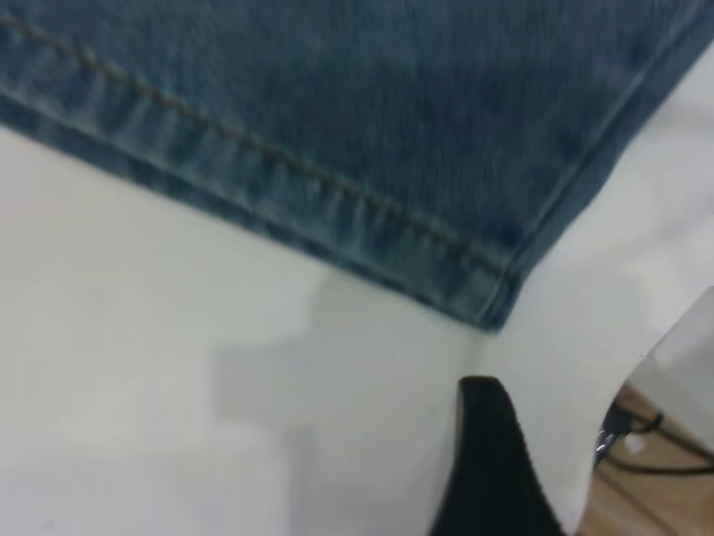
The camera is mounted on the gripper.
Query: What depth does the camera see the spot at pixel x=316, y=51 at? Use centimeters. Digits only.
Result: 19.0
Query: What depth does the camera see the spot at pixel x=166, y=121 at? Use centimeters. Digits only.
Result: 19.3
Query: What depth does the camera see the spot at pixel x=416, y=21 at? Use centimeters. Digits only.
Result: 18.8
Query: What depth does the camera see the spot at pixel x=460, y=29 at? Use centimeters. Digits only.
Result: 18.9
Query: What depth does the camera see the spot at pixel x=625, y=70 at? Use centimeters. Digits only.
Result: 19.2
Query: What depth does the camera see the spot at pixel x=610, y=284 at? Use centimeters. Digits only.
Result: 21.4
